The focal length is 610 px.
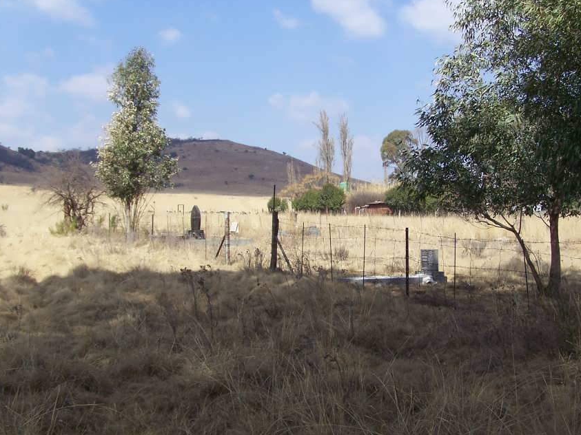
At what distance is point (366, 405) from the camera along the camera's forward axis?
15.2ft

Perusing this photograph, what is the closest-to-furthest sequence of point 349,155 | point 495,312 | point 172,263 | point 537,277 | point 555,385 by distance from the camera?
point 555,385, point 495,312, point 537,277, point 172,263, point 349,155

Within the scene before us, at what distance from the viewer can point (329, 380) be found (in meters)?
5.24

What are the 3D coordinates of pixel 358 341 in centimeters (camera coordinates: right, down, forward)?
(80, 147, 719)

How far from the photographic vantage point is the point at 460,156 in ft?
34.5

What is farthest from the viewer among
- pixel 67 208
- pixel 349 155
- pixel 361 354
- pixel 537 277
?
pixel 349 155

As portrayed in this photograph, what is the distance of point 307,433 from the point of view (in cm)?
418

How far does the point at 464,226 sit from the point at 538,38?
18468 millimetres

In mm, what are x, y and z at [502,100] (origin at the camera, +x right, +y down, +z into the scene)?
(3494, -1928, 9741)

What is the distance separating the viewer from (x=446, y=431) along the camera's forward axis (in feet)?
13.5

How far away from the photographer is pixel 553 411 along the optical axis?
421 cm

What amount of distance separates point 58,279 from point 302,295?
5.31 metres

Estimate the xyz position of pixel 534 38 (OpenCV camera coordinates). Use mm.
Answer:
(3355, -2459, 8054)

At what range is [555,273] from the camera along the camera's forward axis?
10.6m

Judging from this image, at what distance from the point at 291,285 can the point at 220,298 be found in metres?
1.78

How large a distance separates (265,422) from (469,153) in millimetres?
7205

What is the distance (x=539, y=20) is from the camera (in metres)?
7.88

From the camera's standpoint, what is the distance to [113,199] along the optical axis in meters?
23.5

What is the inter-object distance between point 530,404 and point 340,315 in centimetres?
377

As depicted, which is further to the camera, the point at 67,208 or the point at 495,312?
the point at 67,208

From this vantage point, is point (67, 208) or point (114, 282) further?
point (67, 208)

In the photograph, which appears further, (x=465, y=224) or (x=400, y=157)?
(x=465, y=224)

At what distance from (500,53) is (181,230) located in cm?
1968
